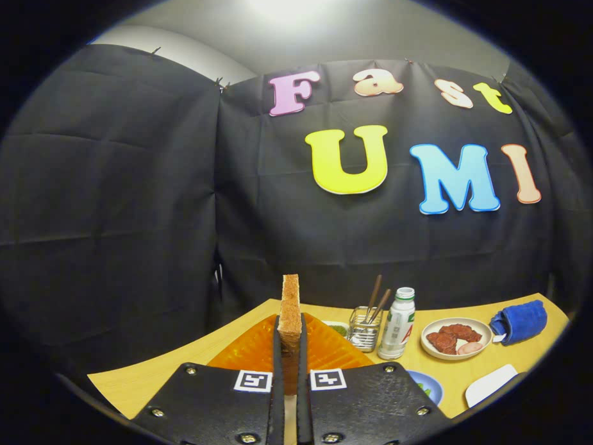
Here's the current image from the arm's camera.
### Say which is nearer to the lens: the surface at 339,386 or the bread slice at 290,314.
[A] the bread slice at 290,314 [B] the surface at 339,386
B

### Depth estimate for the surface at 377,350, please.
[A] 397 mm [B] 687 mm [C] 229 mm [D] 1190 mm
A

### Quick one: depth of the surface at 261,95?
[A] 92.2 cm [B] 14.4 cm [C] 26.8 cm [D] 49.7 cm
A

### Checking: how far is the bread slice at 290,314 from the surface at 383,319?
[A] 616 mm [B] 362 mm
A

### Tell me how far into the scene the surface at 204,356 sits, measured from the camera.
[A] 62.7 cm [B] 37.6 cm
B

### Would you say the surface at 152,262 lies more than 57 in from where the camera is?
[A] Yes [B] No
B

